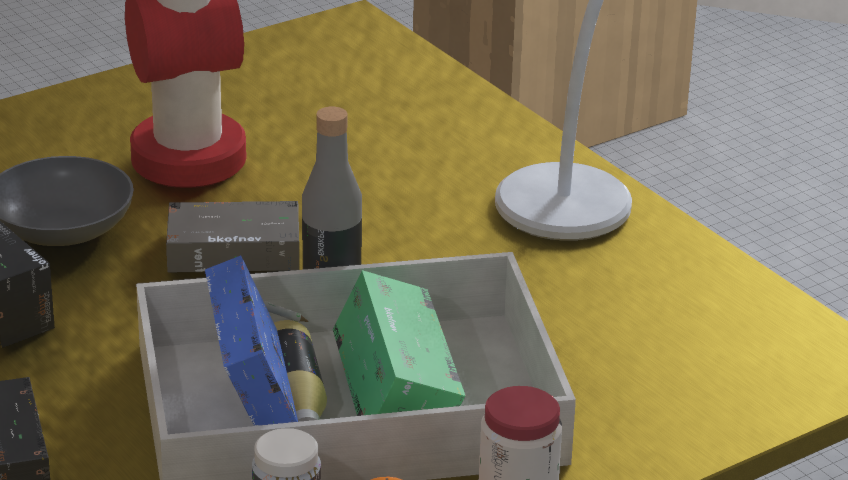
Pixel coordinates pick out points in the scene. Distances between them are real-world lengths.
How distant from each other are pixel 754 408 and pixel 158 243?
671 mm

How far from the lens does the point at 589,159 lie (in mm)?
2596

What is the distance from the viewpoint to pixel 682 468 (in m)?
2.10

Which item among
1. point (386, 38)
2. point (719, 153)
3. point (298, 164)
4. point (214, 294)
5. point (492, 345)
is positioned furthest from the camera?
point (719, 153)

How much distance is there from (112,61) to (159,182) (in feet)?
6.62

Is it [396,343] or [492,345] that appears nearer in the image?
[396,343]

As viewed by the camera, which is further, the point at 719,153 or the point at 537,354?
the point at 719,153

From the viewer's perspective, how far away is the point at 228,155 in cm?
252.2

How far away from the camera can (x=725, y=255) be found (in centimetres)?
242.2

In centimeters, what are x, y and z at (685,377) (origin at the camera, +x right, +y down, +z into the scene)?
(25.9, 13.6, 222.4)

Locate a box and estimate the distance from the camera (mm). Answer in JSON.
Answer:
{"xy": [394, 349], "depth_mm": 2087}

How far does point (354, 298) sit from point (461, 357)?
130 mm

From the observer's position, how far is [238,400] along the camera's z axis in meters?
2.17

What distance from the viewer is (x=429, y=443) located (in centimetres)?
205.4

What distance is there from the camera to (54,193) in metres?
2.48

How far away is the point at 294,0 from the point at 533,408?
290.2cm

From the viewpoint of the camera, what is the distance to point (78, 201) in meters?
2.48

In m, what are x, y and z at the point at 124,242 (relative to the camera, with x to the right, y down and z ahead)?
(-0.323, 0.003, 2.419)
